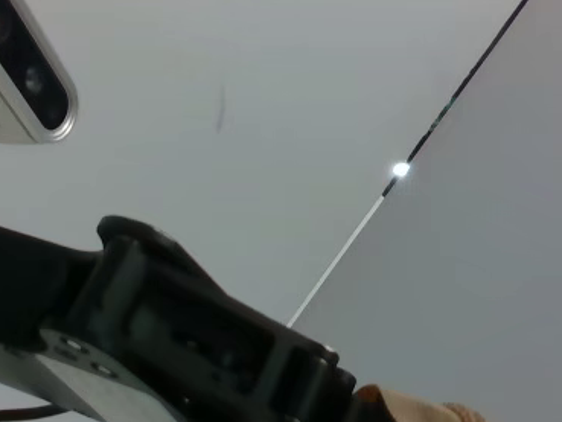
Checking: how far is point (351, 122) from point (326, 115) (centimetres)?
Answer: Approximately 2.2 cm
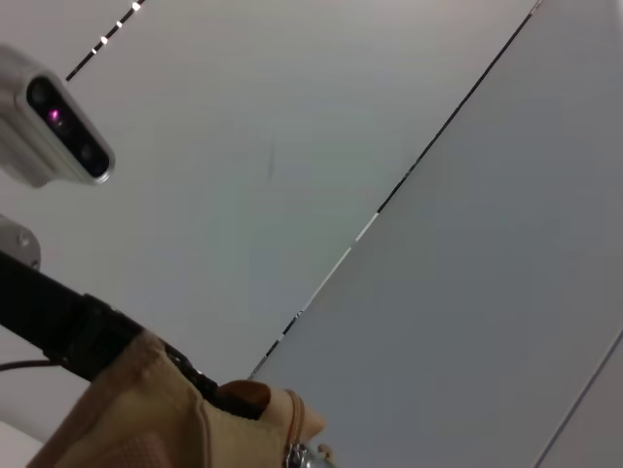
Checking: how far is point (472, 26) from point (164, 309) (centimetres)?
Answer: Approximately 55.2 cm
